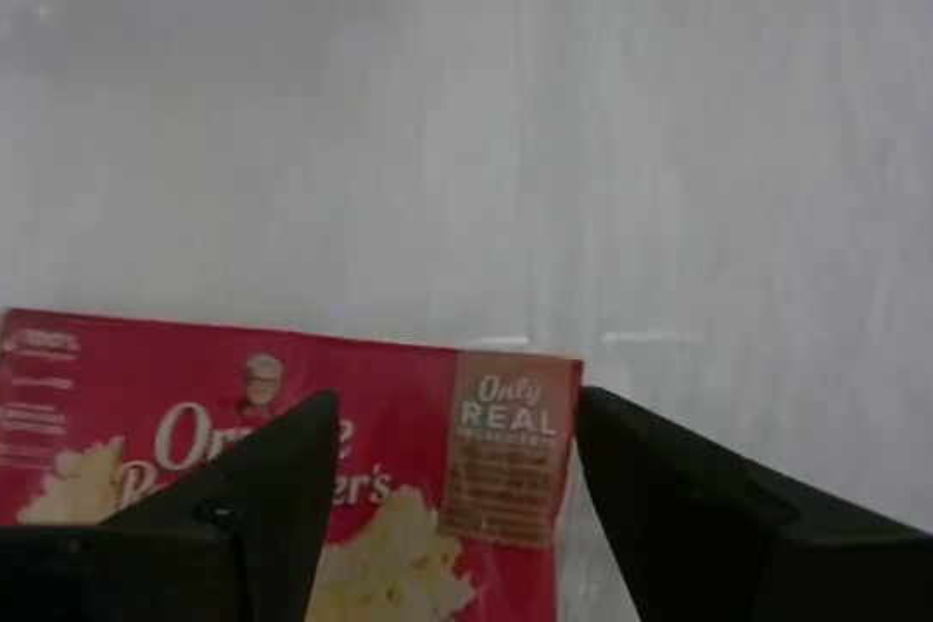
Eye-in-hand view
Taken left-right from the claw, the popcorn bag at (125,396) is located 3 inches to the left.
